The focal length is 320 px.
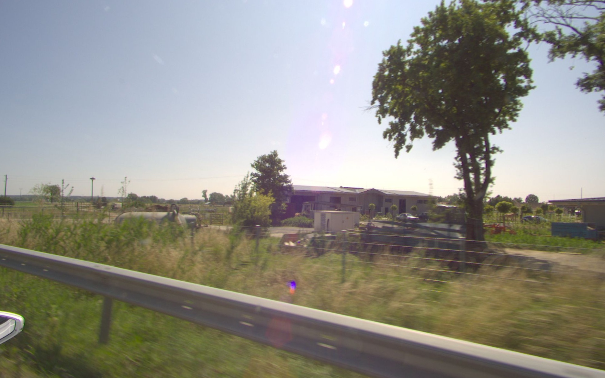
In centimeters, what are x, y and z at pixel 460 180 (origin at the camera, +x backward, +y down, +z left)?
(-2210, -58, -1103)

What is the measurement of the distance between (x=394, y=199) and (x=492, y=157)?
57.6 metres

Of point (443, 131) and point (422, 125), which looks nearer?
point (443, 131)

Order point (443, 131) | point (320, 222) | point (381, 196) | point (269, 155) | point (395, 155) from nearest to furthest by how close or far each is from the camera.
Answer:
point (443, 131), point (395, 155), point (320, 222), point (269, 155), point (381, 196)

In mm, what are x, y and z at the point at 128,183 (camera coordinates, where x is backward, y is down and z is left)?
(-18787, -342, 10174)

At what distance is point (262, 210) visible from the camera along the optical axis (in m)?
23.8

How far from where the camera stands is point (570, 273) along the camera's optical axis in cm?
1232

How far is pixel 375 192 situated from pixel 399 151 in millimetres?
47990

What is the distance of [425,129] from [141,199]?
202ft

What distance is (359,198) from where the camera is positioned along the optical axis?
245 ft

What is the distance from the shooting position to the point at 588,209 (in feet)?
79.8

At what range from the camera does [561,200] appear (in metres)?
25.5

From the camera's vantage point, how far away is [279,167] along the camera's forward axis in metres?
40.8

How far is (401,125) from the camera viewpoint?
971 inches

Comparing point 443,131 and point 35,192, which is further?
point 35,192

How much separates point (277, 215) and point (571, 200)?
94.9ft

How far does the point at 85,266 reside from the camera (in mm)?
6832

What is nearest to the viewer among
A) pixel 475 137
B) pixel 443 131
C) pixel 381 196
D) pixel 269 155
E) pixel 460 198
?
pixel 475 137

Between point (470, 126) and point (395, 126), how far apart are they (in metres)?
5.34

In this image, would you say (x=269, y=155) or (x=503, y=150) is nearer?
(x=503, y=150)

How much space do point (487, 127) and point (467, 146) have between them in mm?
1573

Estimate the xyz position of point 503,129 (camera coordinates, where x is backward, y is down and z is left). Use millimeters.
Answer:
(-20924, -3775, -13295)

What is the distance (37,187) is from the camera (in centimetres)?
2835
